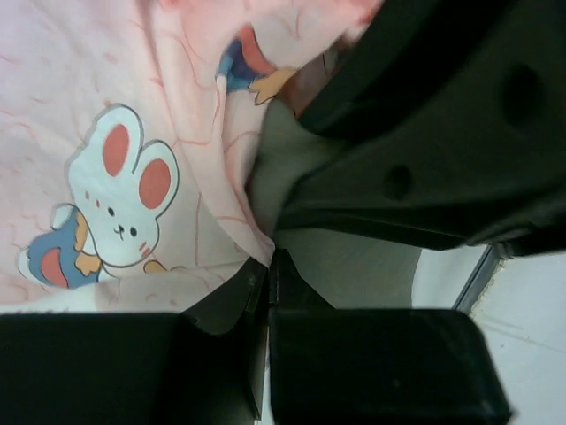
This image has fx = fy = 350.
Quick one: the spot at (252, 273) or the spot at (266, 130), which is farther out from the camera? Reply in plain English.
That would be the spot at (266, 130).

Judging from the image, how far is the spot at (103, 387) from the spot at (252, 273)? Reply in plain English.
About 8.2 centimetres, straight-line.

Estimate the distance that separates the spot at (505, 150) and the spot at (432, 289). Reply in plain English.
33.9 centimetres or so.

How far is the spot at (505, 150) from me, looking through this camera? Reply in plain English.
Depth: 4.4 centimetres.

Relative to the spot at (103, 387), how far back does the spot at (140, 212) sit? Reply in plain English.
I'd say 14.7 centimetres.

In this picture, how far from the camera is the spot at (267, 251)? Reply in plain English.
I'd say 13.6 centimetres.

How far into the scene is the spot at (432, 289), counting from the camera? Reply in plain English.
35.0 centimetres from the camera.

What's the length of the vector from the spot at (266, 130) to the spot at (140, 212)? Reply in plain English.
It comes to 8.5 centimetres.

